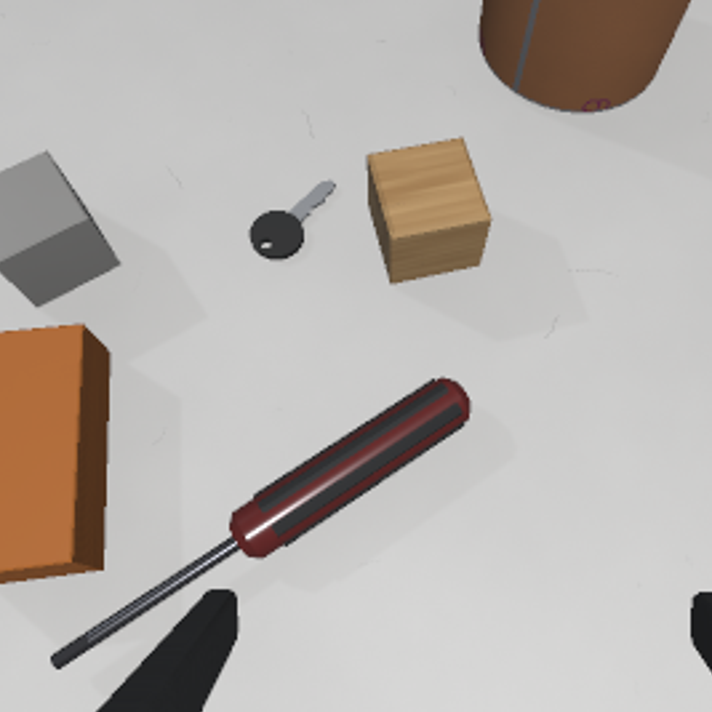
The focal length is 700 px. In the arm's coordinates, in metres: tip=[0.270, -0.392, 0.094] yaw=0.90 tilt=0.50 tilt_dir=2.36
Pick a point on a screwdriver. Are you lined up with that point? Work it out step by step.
Screwdriver: at (310, 492)
Going straight down, the gripper lands at: (440, 623)
Error right in the picture: about -0.037 m
Error up in the picture: about 0.034 m
Picture right, in the arm's axes = (cos(yaw), sin(yaw)) = (cos(0.90), sin(0.90)) = (0.622, 0.783)
Picture up, in the arm's axes = (-sin(yaw), cos(yaw)) = (-0.783, 0.622)
Move = error right * picture right + error up * picture up = -0.037 * (0.622, 0.783) + 0.034 * (-0.783, 0.622) = (-0.050, -0.008) m
New position = tip + move = (0.270, -0.392) + (-0.050, -0.008) = (0.220, -0.400) m
Distance to move = sqrt((-0.050)^2 + (-0.008)^2) = 0.051 m
Lined up (within 0.02 m)? 0.051 >= 0.02, so no
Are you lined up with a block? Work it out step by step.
Block: at (30, 457)
Going straight down, the gripper lands at: (440, 623)
Error right in the picture: about -0.111 m
Error up in the picture: about 0.041 m
Picture right, in the arm's axes = (cos(yaw), sin(yaw)) = (cos(0.90), sin(0.90)) = (0.622, 0.783)
Picture up, in the arm's axes = (-sin(yaw), cos(yaw)) = (-0.783, 0.622)
Move = error right * picture right + error up * picture up = -0.111 * (0.622, 0.783) + 0.041 * (-0.783, 0.622) = (-0.101, -0.061) m
New position = tip + move = (0.270, -0.392) + (-0.101, -0.061) = (0.169, -0.453) m
Distance to move = sqrt((-0.101)^2 + (-0.061)^2) = 0.118 m
Lined up (within 0.02 m)? 0.118 >= 0.02, so no
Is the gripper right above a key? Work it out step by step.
Key: at (286, 225)
Going straight down, the gripper lands at: (440, 623)
Error right in the picture: about -0.054 m
Error up in the picture: about 0.129 m
Picture right, in the arm's axes = (cos(yaw), sin(yaw)) = (cos(0.90), sin(0.90)) = (0.622, 0.783)
Picture up, in the arm's axes = (-sin(yaw), cos(yaw)) = (-0.783, 0.622)
Move = error right * picture right + error up * picture up = -0.054 * (0.622, 0.783) + 0.129 * (-0.783, 0.622) = (-0.135, 0.038) m
New position = tip + move = (0.270, -0.392) + (-0.135, 0.038) = (0.135, -0.354) m
Distance to move = sqrt((-0.135)^2 + 0.038^2) = 0.140 m
Lined up (within 0.02 m)? 0.140 >= 0.02, so no
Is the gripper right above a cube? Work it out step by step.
Cube: at (428, 209)
Going straight down, the gripper lands at: (440, 623)
Error right in the picture: about -0.006 m
Error up in the picture: about 0.118 m
Picture right, in the arm's axes = (cos(yaw), sin(yaw)) = (cos(0.90), sin(0.90)) = (0.622, 0.783)
Picture up, in the arm's axes = (-sin(yaw), cos(yaw)) = (-0.783, 0.622)
Move = error right * picture right + error up * picture up = -0.006 * (0.622, 0.783) + 0.118 * (-0.783, 0.622) = (-0.096, 0.069) m
New position = tip + move = (0.270, -0.392) + (-0.096, 0.069) = (0.174, -0.323) m
Distance to move = sqrt((-0.096)^2 + 0.069^2) = 0.118 m
Lined up (within 0.02 m)? 0.118 >= 0.02, so no
